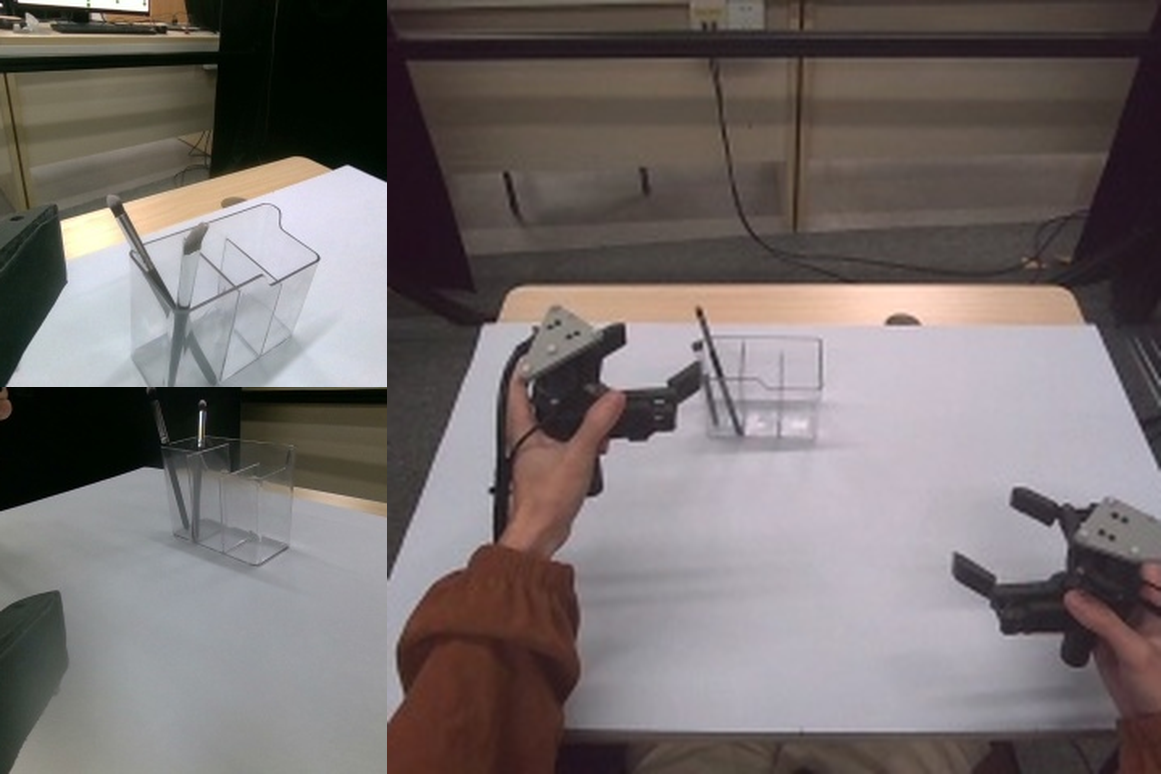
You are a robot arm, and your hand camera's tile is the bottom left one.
Operator: For my lab report, what is the width of the holder at x=231, y=500?
Robot: 12.9 cm.
Operator: Estimate the camera's range to the holder at x=231, y=500.
Robot: 31.4 cm.
